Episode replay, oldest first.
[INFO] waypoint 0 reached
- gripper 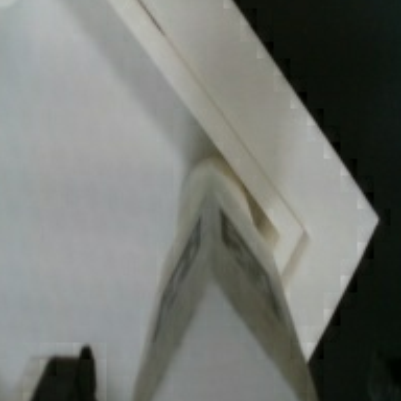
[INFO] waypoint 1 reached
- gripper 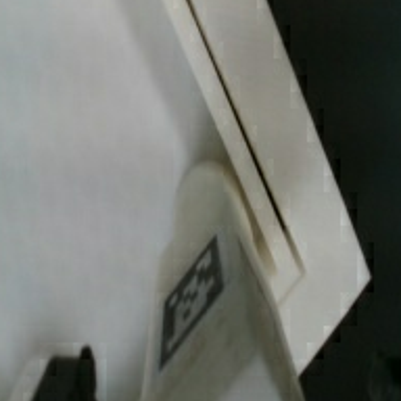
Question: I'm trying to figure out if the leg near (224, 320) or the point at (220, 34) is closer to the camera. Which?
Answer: The leg near (224, 320), I think.

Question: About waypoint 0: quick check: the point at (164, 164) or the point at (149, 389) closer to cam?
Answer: That would be the point at (149, 389).

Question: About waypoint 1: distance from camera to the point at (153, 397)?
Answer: That's 7.6 centimeters.

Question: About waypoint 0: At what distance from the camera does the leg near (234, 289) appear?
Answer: The leg near (234, 289) sits about 7.0 centimeters away.

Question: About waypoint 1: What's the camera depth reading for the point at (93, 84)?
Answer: It's roughly 14.2 centimeters from the lens.

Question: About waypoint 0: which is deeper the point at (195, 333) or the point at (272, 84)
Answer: The more distant is the point at (272, 84).

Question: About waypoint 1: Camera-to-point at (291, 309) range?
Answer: The point at (291, 309) sits about 13.8 centimeters away.

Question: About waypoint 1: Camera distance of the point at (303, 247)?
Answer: Approximately 13.4 centimeters.

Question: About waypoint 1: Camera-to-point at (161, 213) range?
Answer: 15.3 centimeters from the camera.

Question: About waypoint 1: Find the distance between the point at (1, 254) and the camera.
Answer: It's roughly 15.1 centimeters from the lens.

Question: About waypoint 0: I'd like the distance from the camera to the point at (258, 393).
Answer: Looks like 6.5 centimeters.

